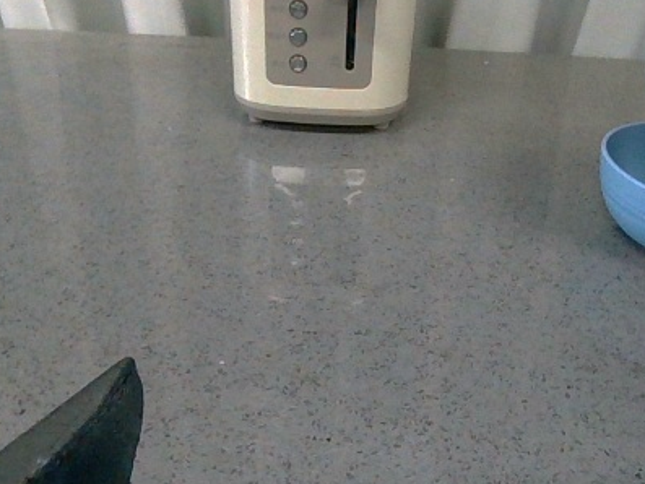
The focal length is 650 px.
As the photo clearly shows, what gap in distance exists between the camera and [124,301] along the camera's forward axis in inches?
14.15

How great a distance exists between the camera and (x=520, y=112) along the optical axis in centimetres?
61.9

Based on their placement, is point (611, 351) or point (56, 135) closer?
point (611, 351)

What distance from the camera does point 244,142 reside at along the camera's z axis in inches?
21.41

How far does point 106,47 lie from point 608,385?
0.677 metres

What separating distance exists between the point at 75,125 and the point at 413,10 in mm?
303

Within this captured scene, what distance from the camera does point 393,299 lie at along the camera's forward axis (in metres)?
0.364

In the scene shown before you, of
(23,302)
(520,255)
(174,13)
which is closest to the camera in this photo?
(23,302)

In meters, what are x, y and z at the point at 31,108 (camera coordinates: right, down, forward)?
(-0.268, -0.124, 0.605)

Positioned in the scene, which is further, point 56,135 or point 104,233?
point 56,135

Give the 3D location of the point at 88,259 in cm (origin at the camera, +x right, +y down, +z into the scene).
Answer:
(-14.0, 1.0, 39.4)

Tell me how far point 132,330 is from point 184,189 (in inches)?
6.16

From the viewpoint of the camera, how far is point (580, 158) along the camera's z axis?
0.532 meters

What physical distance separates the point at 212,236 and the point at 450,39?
50.0cm

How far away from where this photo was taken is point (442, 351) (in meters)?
0.329

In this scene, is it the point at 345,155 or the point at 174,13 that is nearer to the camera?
the point at 345,155

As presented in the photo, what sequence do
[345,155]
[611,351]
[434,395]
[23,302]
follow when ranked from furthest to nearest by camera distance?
1. [345,155]
2. [23,302]
3. [611,351]
4. [434,395]

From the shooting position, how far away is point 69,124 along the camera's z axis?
572 millimetres

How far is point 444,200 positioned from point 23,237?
11.09 inches

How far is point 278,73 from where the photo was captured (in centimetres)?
52.4

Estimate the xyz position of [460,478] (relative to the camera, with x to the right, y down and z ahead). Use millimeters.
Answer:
(57, 98, 264)

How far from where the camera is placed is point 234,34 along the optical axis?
530mm

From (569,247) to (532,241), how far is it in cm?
2.4
